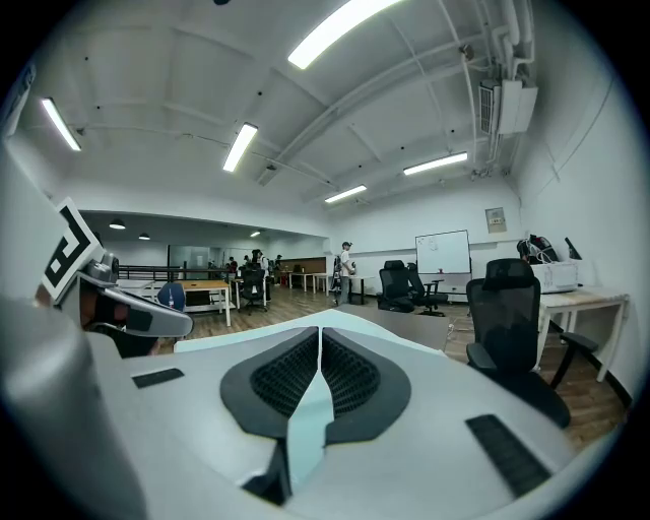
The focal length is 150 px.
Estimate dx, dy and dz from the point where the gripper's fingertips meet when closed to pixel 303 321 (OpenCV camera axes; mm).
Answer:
(-104, 351, 789)

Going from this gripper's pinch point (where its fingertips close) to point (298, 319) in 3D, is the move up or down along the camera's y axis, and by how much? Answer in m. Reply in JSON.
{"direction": "down", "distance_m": 0.352}

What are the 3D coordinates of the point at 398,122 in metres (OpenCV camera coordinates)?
(1.317, -2.271, 1.965)

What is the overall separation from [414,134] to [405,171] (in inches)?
29.25

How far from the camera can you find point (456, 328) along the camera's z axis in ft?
6.197

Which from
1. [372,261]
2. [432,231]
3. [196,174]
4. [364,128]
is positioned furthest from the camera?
[372,261]

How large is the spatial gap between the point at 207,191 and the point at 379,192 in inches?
174.49

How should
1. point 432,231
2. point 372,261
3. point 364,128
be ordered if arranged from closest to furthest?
point 364,128 → point 432,231 → point 372,261

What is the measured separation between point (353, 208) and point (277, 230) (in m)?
2.658

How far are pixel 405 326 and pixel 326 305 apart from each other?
342.0 cm

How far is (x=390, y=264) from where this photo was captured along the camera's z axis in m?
2.552

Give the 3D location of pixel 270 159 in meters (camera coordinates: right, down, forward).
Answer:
(-0.886, -1.678, 2.374)

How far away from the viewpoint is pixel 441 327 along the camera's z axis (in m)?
0.629

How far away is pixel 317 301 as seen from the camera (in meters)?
4.469

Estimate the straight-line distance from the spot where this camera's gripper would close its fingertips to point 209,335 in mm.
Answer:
2724

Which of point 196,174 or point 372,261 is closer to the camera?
point 196,174

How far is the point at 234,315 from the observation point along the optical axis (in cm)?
293.4

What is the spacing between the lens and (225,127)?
201.5 centimetres

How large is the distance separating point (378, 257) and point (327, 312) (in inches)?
150.49

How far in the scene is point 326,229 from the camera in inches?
223.90

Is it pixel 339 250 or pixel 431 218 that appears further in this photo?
pixel 339 250

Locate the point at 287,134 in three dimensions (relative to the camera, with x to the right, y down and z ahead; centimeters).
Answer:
(-63.2, -230.0, 244.6)

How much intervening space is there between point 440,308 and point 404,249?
1.754 meters

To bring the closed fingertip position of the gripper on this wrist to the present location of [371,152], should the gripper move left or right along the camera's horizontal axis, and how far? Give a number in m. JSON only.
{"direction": "right", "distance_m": 1.073}

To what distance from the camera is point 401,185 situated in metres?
3.580

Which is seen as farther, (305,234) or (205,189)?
(305,234)

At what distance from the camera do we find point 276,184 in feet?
13.493
